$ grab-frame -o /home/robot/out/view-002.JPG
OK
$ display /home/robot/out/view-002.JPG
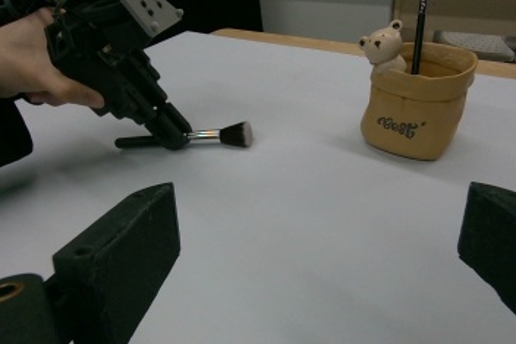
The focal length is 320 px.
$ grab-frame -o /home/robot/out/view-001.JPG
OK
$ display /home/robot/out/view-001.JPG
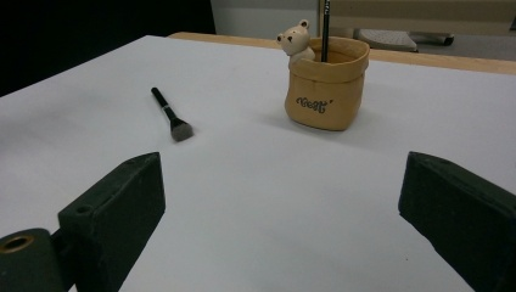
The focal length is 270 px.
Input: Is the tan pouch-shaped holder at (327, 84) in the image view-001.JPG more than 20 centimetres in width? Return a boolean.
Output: false
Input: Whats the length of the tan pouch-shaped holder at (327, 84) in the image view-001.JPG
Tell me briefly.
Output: 10.1 centimetres, roughly.
